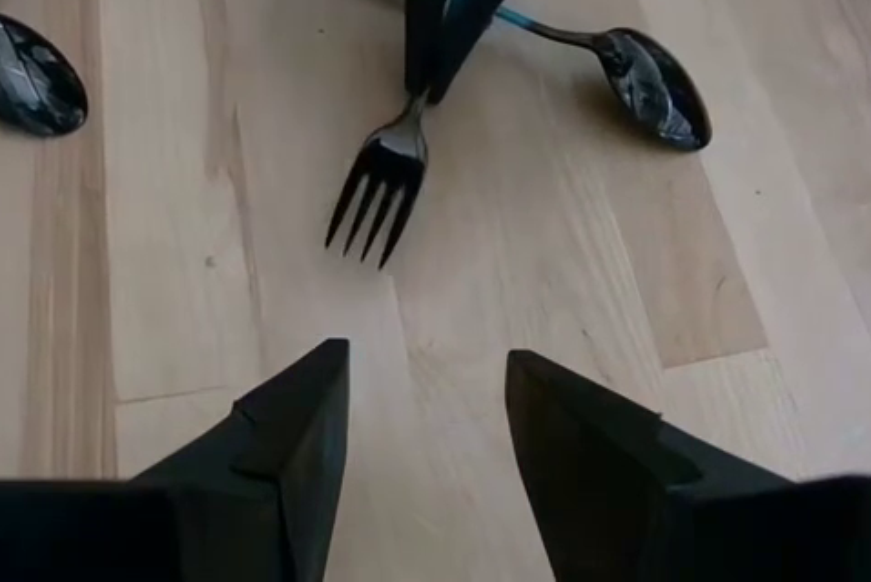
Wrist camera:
how much further forward from the jaw tips to the dark spoon near (x=8, y=66)
Answer in a sentence.
The approach-axis offset between the TCP and the dark spoon near (x=8, y=66) is 11.0 centimetres.
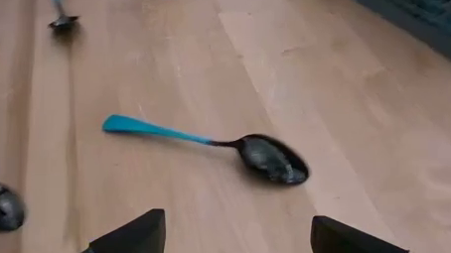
how much further forward from the jaw tips to the spoon near (x=269, y=159)
Answer in a sentence.
The approach-axis offset between the TCP and the spoon near (x=269, y=159) is 15.7 centimetres.
